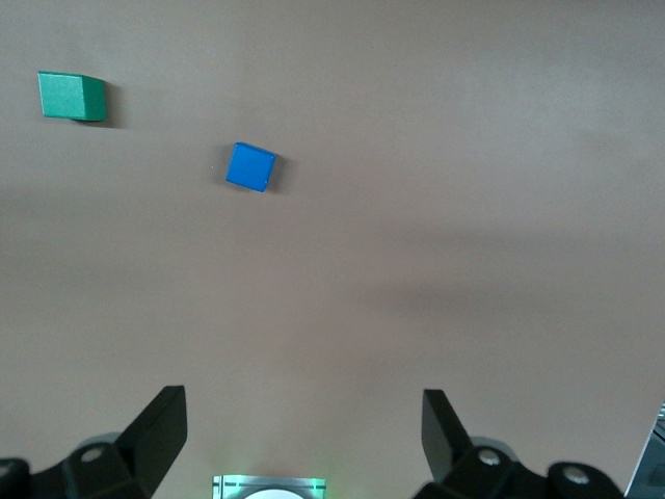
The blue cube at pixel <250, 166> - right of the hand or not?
Nope.
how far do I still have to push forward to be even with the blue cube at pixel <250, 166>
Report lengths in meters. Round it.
0.35
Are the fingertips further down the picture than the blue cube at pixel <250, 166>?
Yep.
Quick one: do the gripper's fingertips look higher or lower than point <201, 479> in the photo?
Higher.
